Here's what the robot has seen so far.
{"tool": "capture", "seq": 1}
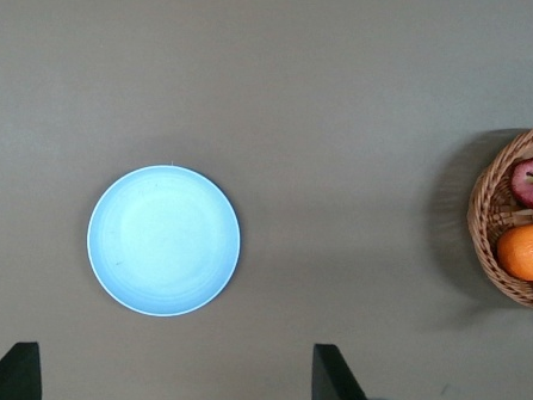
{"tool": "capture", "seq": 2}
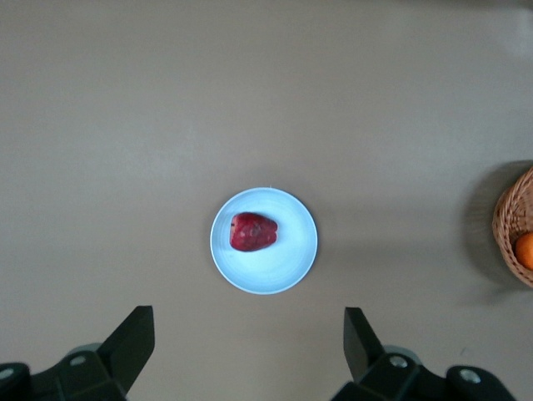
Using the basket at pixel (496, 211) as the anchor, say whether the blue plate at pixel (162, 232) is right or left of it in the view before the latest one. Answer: left
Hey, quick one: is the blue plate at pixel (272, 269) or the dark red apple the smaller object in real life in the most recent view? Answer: the dark red apple
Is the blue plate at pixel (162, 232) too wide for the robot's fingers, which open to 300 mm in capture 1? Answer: no
